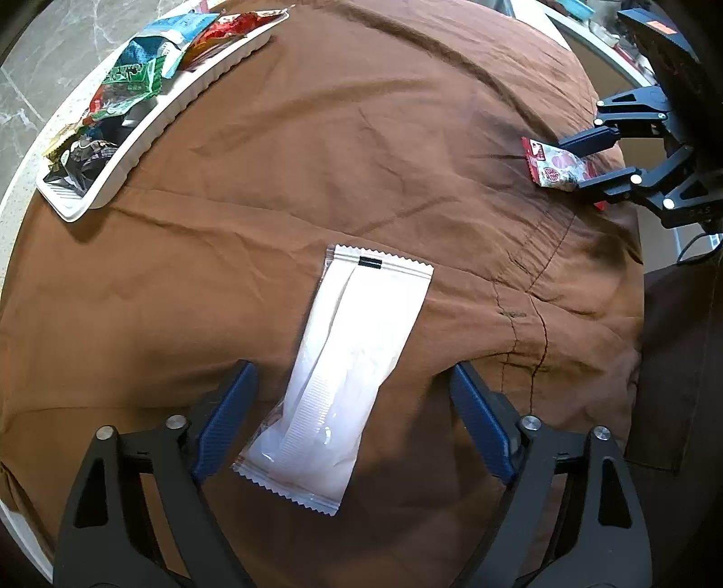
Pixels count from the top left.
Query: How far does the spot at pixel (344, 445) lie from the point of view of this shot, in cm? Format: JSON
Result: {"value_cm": 10.2}
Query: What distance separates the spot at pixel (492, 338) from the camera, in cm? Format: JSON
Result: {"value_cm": 11.9}
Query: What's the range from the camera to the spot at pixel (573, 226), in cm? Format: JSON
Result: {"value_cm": 12.7}
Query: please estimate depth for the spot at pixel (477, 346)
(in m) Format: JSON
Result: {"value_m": 0.120}
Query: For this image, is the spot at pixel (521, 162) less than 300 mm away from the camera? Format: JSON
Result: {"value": true}
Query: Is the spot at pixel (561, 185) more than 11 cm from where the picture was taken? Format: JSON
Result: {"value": true}
